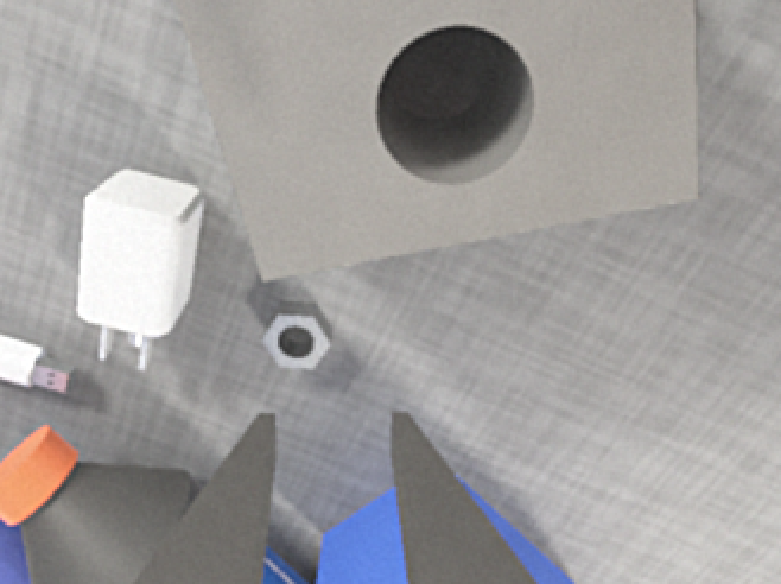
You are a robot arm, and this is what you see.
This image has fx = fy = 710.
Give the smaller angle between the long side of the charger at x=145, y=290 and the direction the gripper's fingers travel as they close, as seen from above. 76°
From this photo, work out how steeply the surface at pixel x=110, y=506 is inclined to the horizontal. 73°
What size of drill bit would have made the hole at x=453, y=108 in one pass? 3.1 centimeters
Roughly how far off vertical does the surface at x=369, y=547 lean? 0°
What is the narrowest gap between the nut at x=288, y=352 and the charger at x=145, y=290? 2.7 centimeters
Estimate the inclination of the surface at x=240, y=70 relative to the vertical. 90°
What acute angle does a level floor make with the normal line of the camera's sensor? 64°
